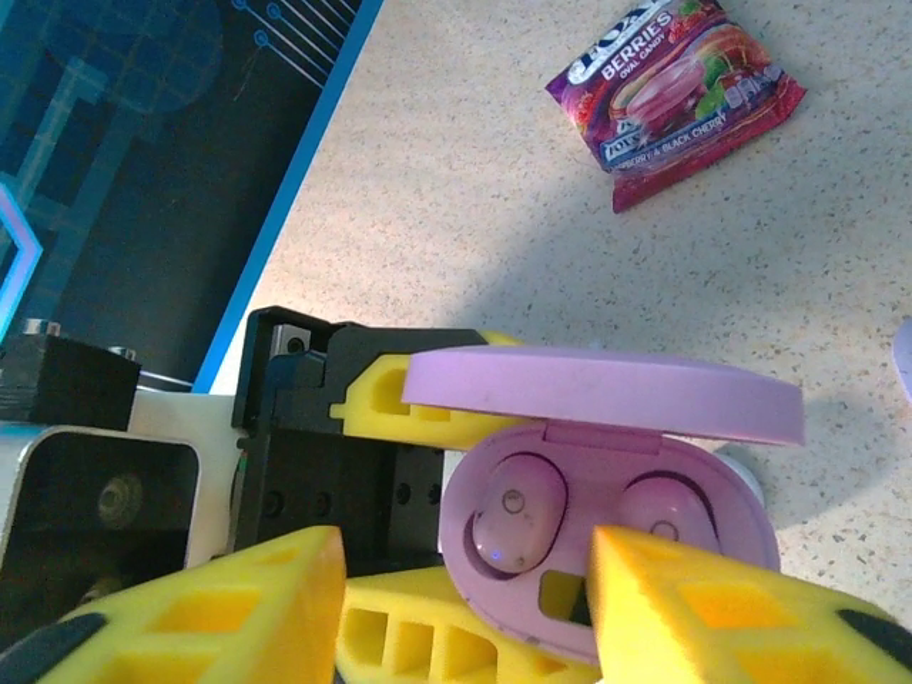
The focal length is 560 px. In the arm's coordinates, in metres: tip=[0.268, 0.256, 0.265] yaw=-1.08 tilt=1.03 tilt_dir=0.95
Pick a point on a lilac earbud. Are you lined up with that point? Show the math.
Lilac earbud: pixel (517, 519)
Going straight down, the gripper lands at: (493, 557)
Gap right in the picture ≈ 0.006 m
Gap up in the picture ≈ 0.006 m
Picture right, in the arm's axes = (cos(yaw), sin(yaw)) = (cos(-1.08), sin(-1.08)) = (0.471, -0.882)
Picture up, in the arm's axes = (-sin(yaw), cos(yaw)) = (0.882, 0.471)
Move = gap right × picture right + gap up × picture up = 0.006 × (0.471, -0.882) + 0.006 × (0.882, 0.471) = (0.008, -0.002) m
Goal = tip + move = (0.268, 0.256) + (0.008, -0.002) = (0.276, 0.254) m
Distance to move = √(0.008² + (-0.002)²) = 0.008 m
Lined up (within 0.02 m)? 0.008 < 0.02, so yes
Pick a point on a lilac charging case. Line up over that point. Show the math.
Lilac charging case: pixel (603, 409)
Going straight down, the gripper lands at: (493, 557)
Gap right in the picture ≈ 0.033 m
Gap up in the picture ≈ 0.014 m
Picture right, in the arm's axes = (cos(yaw), sin(yaw)) = (cos(-1.08), sin(-1.08)) = (0.471, -0.882)
Picture up, in the arm's axes = (-sin(yaw), cos(yaw)) = (0.882, 0.471)
Move = gap right × picture right + gap up × picture up = 0.033 × (0.471, -0.882) + 0.014 × (0.882, 0.471) = (0.028, -0.023) m
Goal = tip + move = (0.268, 0.256) + (0.028, -0.023) = (0.296, 0.233) m
Distance to move = √(0.028² + (-0.023)²) = 0.036 m
Lined up to begin with (within 0.02 m)? 0.036 ≥ 0.02, so no
